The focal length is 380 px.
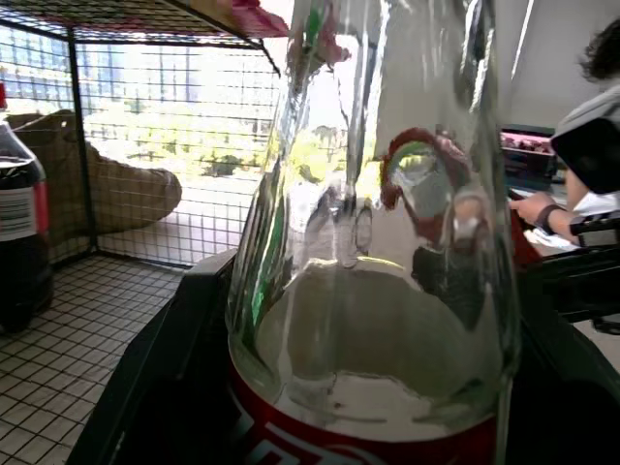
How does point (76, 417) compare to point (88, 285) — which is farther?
point (88, 285)

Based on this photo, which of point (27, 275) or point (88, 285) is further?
point (88, 285)

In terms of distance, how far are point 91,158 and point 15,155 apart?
0.549ft

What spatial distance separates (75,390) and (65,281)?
0.488 ft

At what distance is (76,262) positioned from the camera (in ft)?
1.210

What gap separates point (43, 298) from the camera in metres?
0.261

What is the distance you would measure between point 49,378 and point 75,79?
276mm

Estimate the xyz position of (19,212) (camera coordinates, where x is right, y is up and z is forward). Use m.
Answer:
(-0.179, 0.012, 0.234)

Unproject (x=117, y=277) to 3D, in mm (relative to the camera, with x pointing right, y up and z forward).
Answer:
(-175, -42, 348)

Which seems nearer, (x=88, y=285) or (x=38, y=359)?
(x=38, y=359)

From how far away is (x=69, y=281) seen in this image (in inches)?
12.91

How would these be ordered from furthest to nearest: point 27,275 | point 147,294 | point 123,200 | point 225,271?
point 123,200, point 147,294, point 27,275, point 225,271

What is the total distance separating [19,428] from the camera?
184 mm

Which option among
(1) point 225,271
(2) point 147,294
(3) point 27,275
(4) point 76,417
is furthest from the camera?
(2) point 147,294

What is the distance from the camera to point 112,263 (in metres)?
0.377

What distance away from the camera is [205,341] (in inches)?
2.49

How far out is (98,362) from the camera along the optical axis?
23.4 cm

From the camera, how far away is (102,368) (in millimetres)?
230

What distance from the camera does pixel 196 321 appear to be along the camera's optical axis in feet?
0.212

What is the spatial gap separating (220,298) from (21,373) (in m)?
0.223

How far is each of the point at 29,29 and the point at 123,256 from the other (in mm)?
211

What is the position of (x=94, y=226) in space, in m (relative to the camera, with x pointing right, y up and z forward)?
(-0.229, 0.006, 0.405)

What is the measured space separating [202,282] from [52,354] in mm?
227
